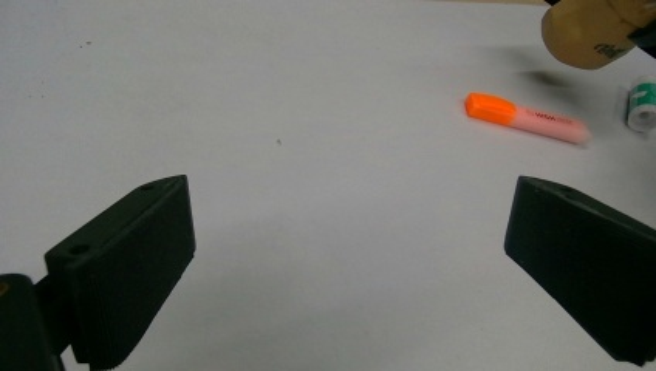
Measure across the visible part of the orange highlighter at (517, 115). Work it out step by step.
True span: about 12.3 cm
Edges: (467, 102), (590, 135)
Apparent span = sqrt((590 - 467)^2 + (135 - 102)^2) = 127 px
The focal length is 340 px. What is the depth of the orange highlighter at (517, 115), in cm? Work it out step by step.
Depth = focal length * true span / apparent span = 340 * 12.3 / 127 = 32.9 cm
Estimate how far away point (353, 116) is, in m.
0.271
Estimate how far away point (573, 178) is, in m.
0.285
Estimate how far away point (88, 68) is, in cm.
23.9
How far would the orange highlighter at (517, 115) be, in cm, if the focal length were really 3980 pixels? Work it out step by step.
Depth = focal length * true span / apparent span = 3980 * 12.3 / 127 = 385.5 cm
